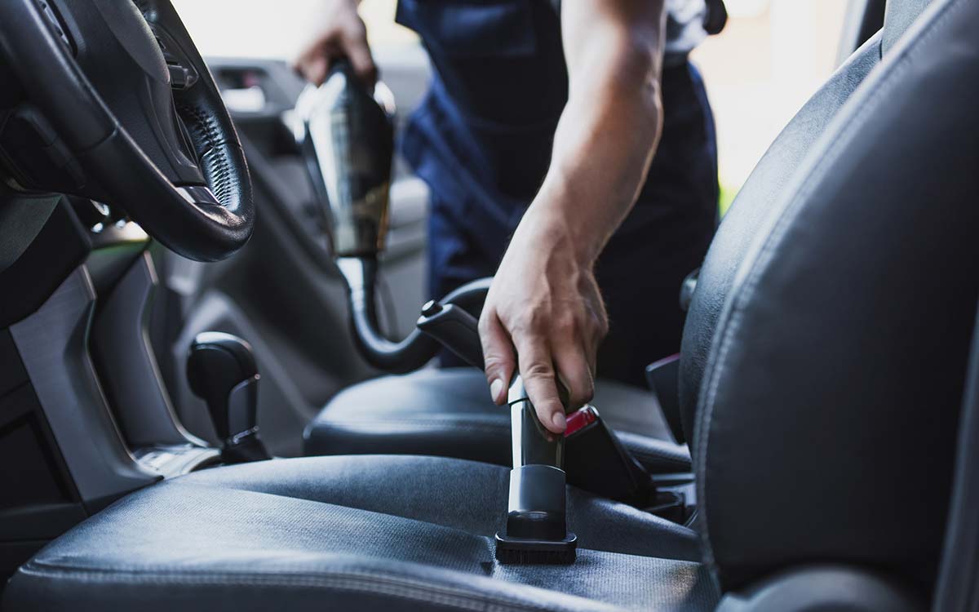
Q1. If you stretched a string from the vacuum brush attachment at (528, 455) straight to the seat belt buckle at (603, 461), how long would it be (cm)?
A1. Approximately 17.4 cm

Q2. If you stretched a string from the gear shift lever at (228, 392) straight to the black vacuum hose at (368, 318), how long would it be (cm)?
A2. Approximately 36.4 cm

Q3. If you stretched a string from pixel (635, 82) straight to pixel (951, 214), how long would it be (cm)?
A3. Approximately 59.3 cm

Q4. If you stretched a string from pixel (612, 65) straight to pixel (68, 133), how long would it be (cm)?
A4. Approximately 64.4 cm

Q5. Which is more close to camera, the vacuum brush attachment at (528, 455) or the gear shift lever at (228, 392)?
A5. The vacuum brush attachment

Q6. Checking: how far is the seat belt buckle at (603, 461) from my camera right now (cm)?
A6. Approximately 147.1 cm

